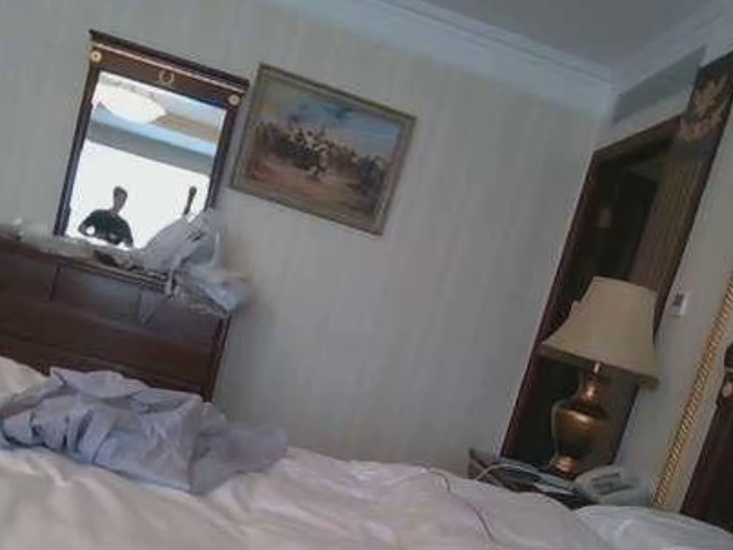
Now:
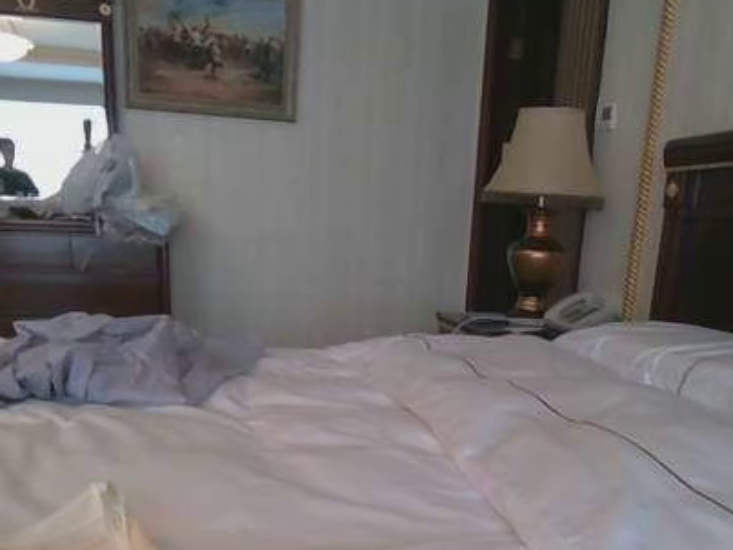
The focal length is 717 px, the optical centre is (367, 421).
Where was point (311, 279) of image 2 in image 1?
[359, 384]
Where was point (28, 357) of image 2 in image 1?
[52, 405]
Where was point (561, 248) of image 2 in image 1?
[606, 417]
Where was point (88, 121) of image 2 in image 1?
[194, 188]
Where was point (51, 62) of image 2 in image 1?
[177, 130]
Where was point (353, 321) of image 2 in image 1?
[389, 434]
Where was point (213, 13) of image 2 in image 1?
[330, 124]
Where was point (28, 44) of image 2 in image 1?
[160, 111]
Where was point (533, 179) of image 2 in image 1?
[594, 345]
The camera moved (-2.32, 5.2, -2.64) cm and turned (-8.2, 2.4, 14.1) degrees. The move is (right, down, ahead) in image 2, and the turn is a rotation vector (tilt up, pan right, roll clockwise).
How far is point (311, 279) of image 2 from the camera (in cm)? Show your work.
Match in image 1: (359, 384)
Lens distortion: small
Without the rotation = (359, 384) rotated by (8.2, -2.4, -14.1) degrees = (307, 287)
Shift in y = 287 - 279 = 8 px, too small to triangulate
Depth ≈ 374.9 cm
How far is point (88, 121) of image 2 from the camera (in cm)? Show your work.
Match in image 1: (194, 188)
Lens distortion: small
Without the rotation = (194, 188) rotated by (8.2, -2.4, -14.1) degrees = (83, 123)
Shift in x = 83 - 88 = -5 px, too small to triangulate
Depth ≈ 328.3 cm
